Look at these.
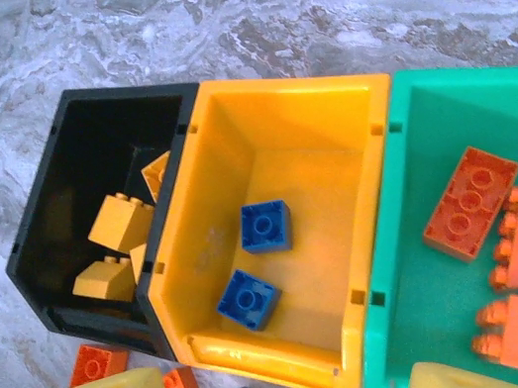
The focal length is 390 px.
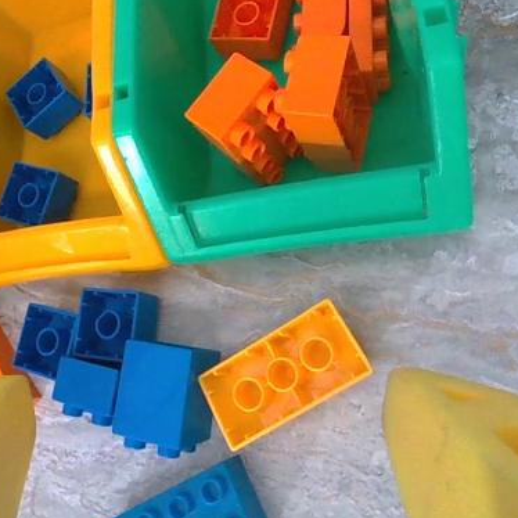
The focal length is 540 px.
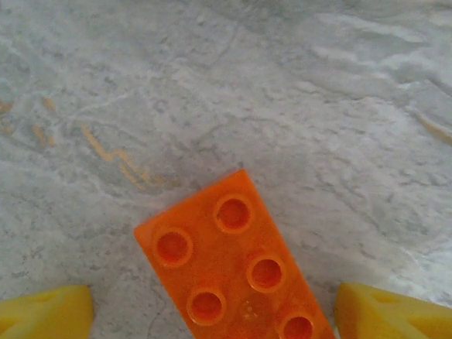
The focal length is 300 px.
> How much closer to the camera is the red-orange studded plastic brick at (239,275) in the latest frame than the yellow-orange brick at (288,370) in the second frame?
14.0 centimetres
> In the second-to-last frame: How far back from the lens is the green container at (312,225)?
~20.8 centimetres
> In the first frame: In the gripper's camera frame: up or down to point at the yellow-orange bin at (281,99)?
up
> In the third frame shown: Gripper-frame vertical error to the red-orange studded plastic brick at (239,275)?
1.8 centimetres up
